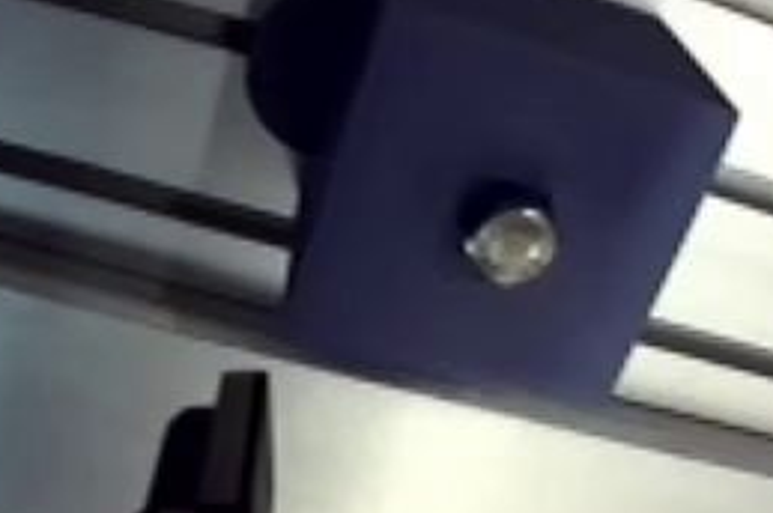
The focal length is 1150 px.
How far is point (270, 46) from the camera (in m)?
0.274
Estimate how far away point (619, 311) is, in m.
0.234
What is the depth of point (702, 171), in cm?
22.0
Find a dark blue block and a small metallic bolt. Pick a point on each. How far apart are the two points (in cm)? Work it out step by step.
Dark blue block: pixel (473, 87), depth ≈ 21.3 cm
Small metallic bolt: pixel (514, 240), depth ≈ 22.2 cm
Difference in the image plane ≈ 3.0 cm
Depth difference = 22.2 - 21.3 = 0.9 cm
Total distance = √(difference in the image plane² + depth difference²) = √(3.0² + 0.9²) = 3.1 cm
